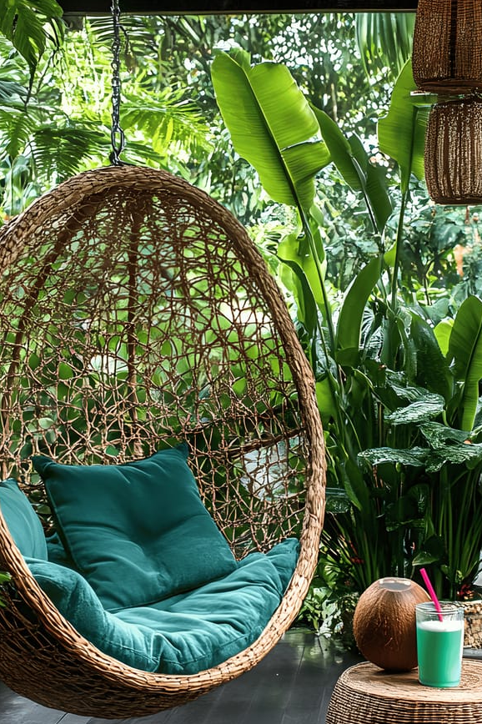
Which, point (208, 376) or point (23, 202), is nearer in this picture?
point (208, 376)

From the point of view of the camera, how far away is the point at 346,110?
767 cm

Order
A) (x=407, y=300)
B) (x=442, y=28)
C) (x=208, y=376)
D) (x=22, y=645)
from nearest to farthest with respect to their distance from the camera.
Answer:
(x=22, y=645), (x=442, y=28), (x=208, y=376), (x=407, y=300)

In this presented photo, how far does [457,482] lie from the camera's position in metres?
3.90

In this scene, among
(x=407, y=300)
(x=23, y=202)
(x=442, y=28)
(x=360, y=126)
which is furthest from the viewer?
(x=360, y=126)

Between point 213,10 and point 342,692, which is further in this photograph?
point 213,10

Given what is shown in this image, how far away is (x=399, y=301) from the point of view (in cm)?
418

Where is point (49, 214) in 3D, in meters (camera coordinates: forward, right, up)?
(2.62, -0.44, 0.34)

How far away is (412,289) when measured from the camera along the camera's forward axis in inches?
202

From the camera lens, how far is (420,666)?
8.42 feet

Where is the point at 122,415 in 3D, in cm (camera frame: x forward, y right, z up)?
(348, -36, -16)

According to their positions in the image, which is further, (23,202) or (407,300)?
(23,202)

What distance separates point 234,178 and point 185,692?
15.6 ft

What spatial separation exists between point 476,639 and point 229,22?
478 cm

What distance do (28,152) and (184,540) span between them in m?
2.12

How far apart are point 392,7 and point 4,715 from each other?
254cm

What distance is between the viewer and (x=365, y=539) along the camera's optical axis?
12.9ft

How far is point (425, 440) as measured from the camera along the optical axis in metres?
3.91

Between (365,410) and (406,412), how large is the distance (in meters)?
0.44

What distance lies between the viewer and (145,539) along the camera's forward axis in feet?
10.3

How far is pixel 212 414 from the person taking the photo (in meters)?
3.49

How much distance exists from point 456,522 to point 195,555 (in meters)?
1.18

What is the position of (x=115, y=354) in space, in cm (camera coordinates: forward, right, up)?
(348, -38, 2)
